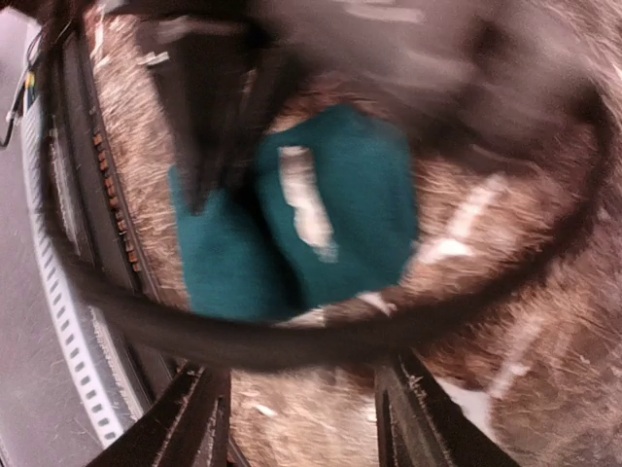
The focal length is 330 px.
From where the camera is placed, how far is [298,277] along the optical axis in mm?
130

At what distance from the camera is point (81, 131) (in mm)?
213

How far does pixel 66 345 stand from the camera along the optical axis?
19.9 centimetres

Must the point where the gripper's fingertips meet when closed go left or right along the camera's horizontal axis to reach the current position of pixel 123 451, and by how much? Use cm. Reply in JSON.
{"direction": "left", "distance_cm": 2.8}

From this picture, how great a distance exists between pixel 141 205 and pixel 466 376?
186 millimetres

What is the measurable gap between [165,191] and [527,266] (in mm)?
177

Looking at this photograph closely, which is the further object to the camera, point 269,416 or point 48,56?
point 48,56

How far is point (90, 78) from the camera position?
21.8 centimetres

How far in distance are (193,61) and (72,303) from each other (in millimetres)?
205

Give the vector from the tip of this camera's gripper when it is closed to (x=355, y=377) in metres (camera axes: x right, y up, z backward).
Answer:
(0.021, -0.029, -0.048)

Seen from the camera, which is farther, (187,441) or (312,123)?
(312,123)

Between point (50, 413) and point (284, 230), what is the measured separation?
0.944ft

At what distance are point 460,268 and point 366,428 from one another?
0.254ft

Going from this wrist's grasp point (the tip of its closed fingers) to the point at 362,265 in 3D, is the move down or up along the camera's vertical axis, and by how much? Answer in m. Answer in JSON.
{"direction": "up", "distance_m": 0.018}

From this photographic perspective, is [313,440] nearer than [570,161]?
No

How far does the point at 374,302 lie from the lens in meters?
0.128

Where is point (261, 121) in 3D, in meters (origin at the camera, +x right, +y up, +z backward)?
(-0.013, 0.037, -0.104)

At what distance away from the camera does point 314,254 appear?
0.127 meters

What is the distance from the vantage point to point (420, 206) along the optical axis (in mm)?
124

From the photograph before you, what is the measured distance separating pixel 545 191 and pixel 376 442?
125mm

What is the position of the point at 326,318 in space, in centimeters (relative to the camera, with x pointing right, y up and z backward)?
(1.0, -3.5, -13.4)

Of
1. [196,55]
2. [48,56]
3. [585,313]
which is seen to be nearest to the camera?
[196,55]

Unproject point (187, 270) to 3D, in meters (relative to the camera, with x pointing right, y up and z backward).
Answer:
(-0.044, -0.014, -0.122)

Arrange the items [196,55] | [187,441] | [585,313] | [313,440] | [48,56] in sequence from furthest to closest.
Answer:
[48,56] > [313,440] > [585,313] > [196,55] > [187,441]

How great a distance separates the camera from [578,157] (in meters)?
0.100

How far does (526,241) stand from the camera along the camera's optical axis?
10.8 cm

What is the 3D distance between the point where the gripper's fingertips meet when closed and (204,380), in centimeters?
3.0
